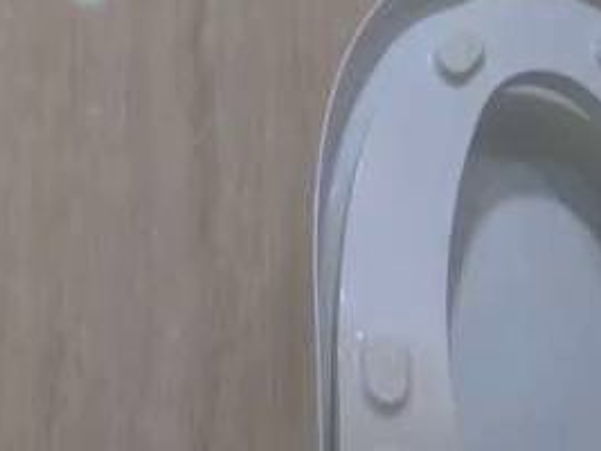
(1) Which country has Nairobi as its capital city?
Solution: Nairobi is the capital of Kenya.
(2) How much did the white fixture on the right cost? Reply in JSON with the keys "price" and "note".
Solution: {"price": null, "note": "The price can't be told from the photo."}
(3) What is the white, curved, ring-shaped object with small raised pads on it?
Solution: It looks like a toilet seat, seen from its underside.
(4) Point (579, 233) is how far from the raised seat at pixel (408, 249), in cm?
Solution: 17.0 centimetres
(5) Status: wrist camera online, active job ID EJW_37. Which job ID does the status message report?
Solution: EJW_37
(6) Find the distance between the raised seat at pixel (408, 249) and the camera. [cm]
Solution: 55.5 centimetres
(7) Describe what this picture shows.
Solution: A close view of part of a white toilet with its seat up, beside a brown surface with a wood-like grain.
